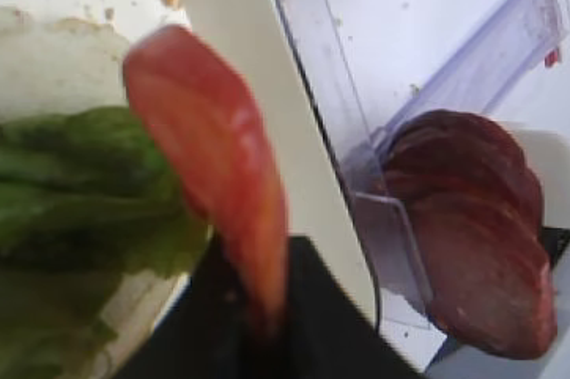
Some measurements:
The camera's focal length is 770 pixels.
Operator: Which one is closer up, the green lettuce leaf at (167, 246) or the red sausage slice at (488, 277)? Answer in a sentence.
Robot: The green lettuce leaf is the nearer one.
